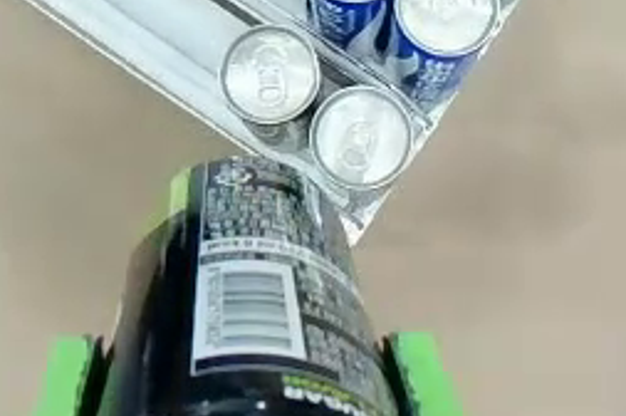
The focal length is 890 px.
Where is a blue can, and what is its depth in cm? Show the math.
Location: (446, 6)
Endpoints: (397, 1), (478, 54)
Size in the image = sqrt((478 - 397)^2 + (54 - 1)^2) = 97 px
Physical size ≈ 4.7 cm
Depth = focal length * physical size / size in the image = 890 * 4.7 / 97 = 43.1 cm
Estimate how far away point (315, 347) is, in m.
0.12
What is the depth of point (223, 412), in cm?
10.4
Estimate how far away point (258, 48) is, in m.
0.45
